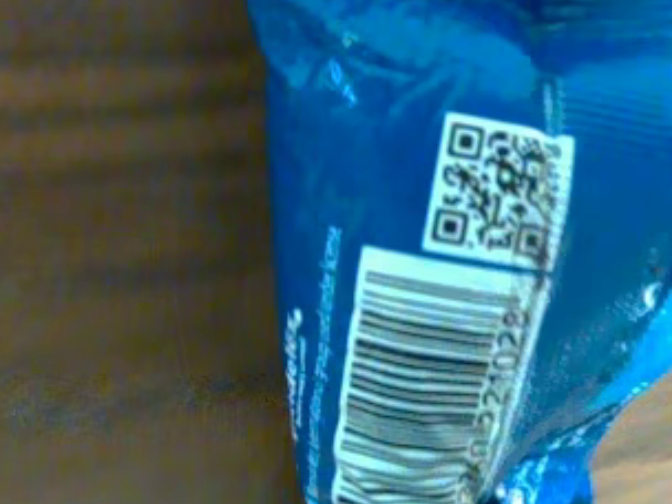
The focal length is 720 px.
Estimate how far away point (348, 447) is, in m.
0.07
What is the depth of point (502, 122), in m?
0.07
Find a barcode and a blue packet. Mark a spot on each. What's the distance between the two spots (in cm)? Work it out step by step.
Barcode: at (445, 319), depth ≈ 6.8 cm
Blue packet: at (558, 85), depth ≈ 6.7 cm
Gap across the image ≈ 2.4 cm
Depth gap = 6.8 − 6.7 = 0.1 cm
Total distance = √(gap across the image² + depth gap²) = √(2.4² + 0.1²) = 2.4 cm
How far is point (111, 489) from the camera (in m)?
0.09
